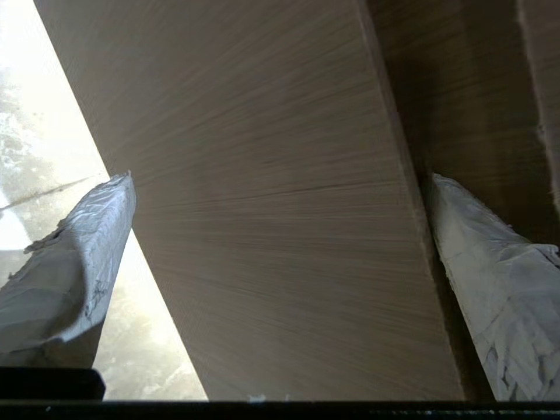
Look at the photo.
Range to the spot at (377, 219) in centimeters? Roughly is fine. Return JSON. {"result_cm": 13}
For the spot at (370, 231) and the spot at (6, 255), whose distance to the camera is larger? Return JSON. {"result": "spot at (6, 255)"}
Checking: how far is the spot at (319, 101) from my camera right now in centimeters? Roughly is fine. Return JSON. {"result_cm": 13}
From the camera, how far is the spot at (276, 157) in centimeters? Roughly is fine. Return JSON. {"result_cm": 14}
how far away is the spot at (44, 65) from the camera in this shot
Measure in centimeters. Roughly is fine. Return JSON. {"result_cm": 36}
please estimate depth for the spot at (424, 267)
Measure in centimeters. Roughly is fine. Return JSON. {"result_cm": 12}
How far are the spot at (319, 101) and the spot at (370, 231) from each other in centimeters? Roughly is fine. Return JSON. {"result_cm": 5}
